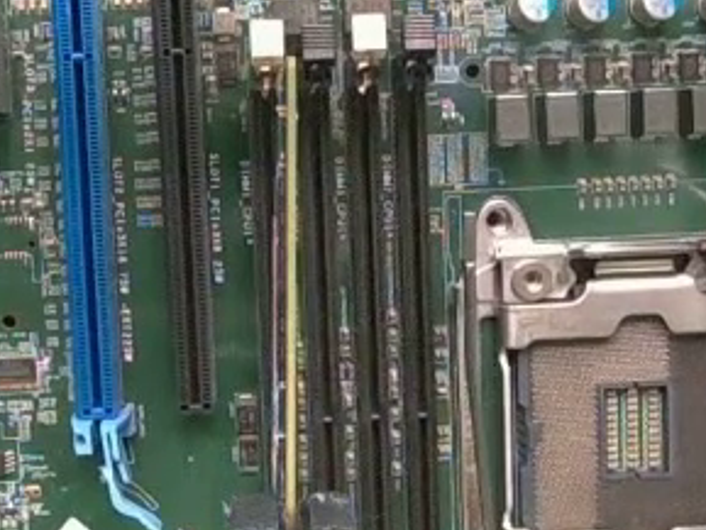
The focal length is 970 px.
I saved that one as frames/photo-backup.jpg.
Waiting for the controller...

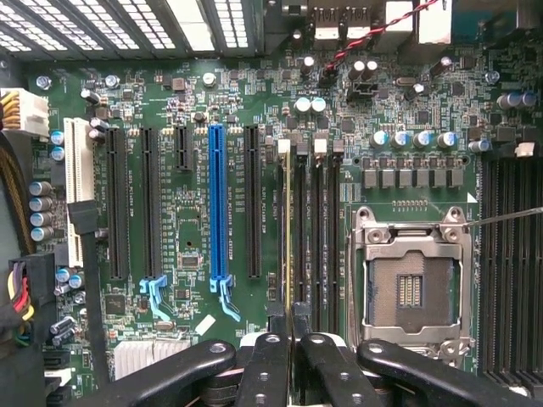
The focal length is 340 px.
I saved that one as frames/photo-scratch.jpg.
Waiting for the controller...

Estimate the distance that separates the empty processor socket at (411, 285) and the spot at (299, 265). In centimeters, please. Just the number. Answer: 7.0
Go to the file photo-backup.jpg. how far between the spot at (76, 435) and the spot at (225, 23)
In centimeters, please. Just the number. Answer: 9.3
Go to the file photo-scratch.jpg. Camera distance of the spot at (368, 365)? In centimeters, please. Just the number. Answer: 9.4
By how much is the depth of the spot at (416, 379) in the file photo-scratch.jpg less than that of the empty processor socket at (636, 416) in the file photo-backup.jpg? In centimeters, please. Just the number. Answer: 13.4
